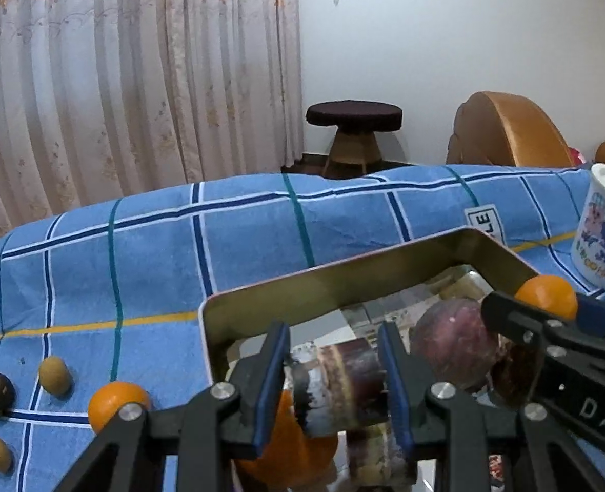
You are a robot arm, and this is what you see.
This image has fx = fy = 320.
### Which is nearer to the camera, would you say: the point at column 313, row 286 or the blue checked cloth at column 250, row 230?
The point at column 313, row 286 is closer.

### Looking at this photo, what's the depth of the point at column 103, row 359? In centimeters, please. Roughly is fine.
The depth is 18 cm.

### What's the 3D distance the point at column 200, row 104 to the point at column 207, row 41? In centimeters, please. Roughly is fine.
Best guess: 34 cm.

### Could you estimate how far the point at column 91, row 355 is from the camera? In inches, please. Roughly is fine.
7 in or so.

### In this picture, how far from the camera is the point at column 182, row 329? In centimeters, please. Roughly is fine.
Depth: 21 cm.

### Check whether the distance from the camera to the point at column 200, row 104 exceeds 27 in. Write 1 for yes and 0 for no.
1

